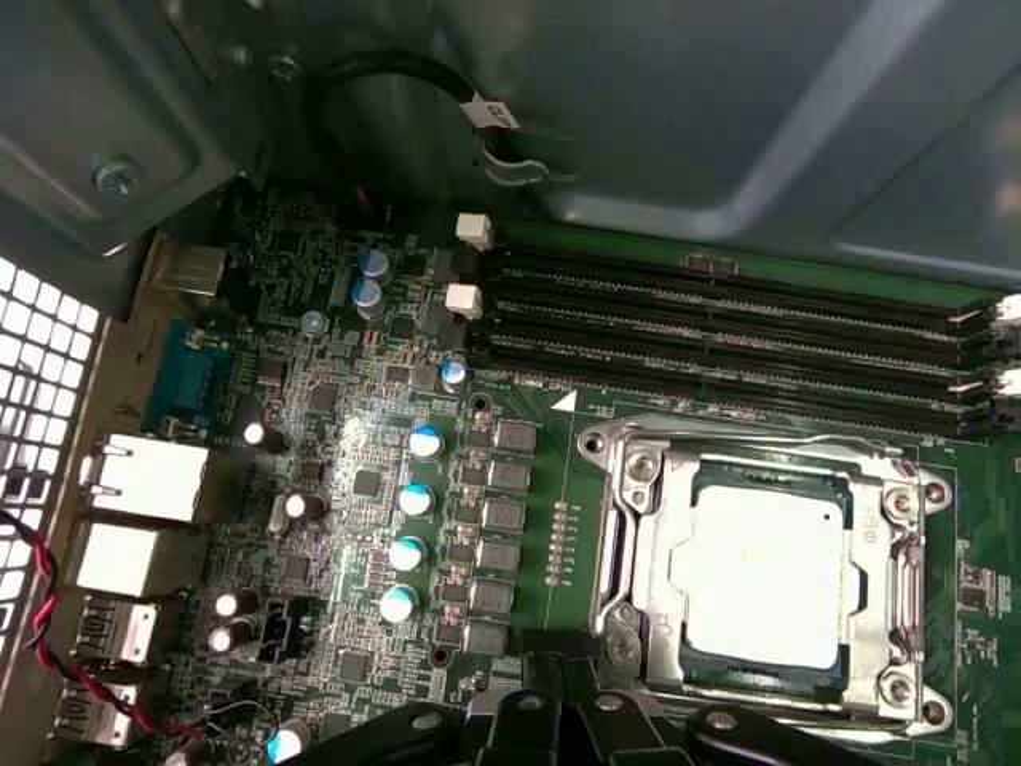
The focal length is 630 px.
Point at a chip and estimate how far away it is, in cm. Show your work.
Pixel: (490, 597)
Opposite edges: (469, 593), (512, 600)
Apparent size = √((512 - 469)² + (600 - 593)²) = 44 px
Actual size ≈ 1.1 cm
Distance from the camera = focal length × actual size / apparent size = 630 × 1.1 / 44 = 15.8 cm
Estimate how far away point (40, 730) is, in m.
0.14
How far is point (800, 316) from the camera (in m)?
0.18
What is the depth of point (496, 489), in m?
0.17
